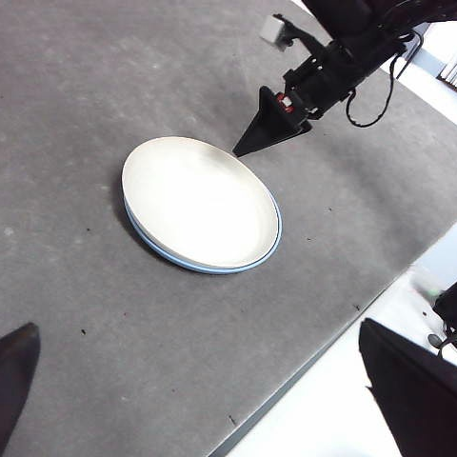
Prompt: In gripper-forward terms, how far away is the white plate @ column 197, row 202 from the tips?
Response: 0.413 m

Prompt: How far left or right of the fingertips is the white plate?
Response: Left by 0.006 m

